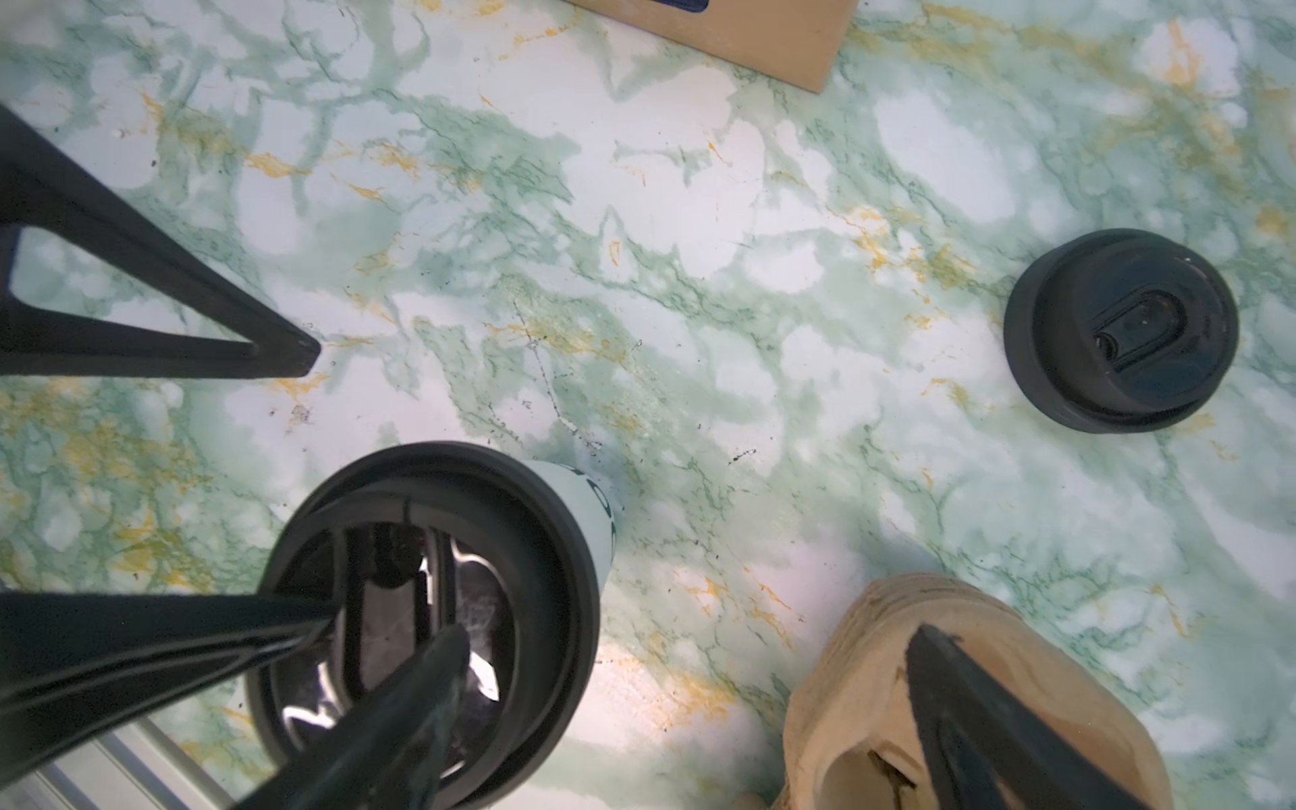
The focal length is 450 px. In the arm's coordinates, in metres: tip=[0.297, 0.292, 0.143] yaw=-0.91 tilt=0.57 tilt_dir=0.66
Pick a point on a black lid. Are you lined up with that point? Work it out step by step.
Black lid: at (1122, 310)
Going straight down, the gripper lands at: (674, 535)
Offset right in the image ≈ 0.201 m
Offset up in the image ≈ 0.099 m
Image right, in the arm's axes = (cos(yaw), sin(yaw)) = (cos(-0.91), sin(-0.91)) = (0.614, -0.790)
Image up, in the arm's axes = (-sin(yaw), cos(yaw)) = (0.790, 0.614)
Move = offset right × image right + offset up × image up = 0.201 × (0.614, -0.790) + 0.099 × (0.790, 0.614) = (0.202, -0.098) m
New position = tip + move = (0.297, 0.292) + (0.202, -0.098) = (0.499, 0.194) m
Distance to move = √(0.202² + (-0.098)²) = 0.225 m
Lined up (within 0.02 m)? 0.225 ≥ 0.02, so no
